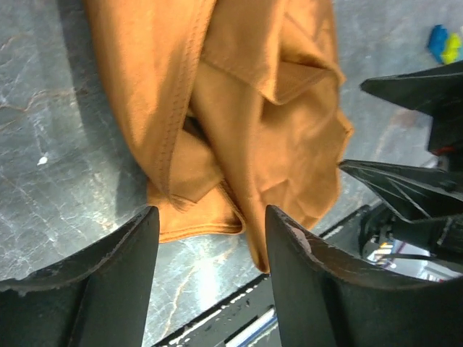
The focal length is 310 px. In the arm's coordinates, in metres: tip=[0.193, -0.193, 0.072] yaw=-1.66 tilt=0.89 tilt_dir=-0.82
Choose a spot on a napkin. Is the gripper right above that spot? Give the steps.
Napkin: at (243, 108)
Going straight down, the gripper lands at: (181, 200)
Gap right in the picture ≈ 0.036 m
Gap up in the picture ≈ 0.047 m
Picture right, in the arm's axes = (cos(yaw), sin(yaw)) = (cos(-1.66), sin(-1.66)) = (-0.089, -0.996)
Picture up, in the arm's axes = (-sin(yaw), cos(yaw)) = (0.996, -0.089)
Move = gap right * picture right + gap up * picture up = 0.036 * (-0.089, -0.996) + 0.047 * (0.996, -0.089) = (0.044, -0.040) m
Target = tip + move = (0.193, -0.193) + (0.044, -0.040) = (0.237, -0.233) m
Length of the move = sqrt(0.044^2 + (-0.040)^2) = 0.059 m
Lined up (within 0.02 m)? 0.059 >= 0.02, so no
